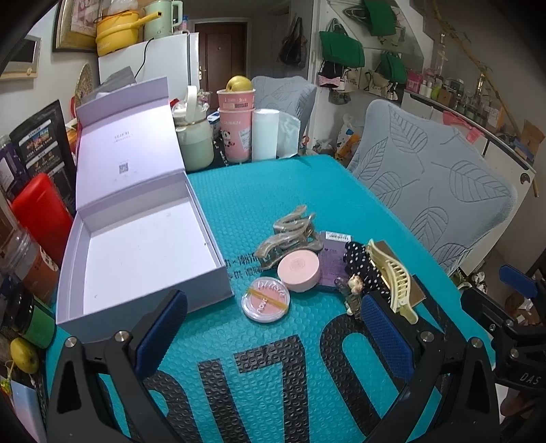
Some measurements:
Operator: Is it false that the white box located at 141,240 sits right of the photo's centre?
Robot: Yes.
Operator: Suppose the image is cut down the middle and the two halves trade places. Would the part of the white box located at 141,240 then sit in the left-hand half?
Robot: No.
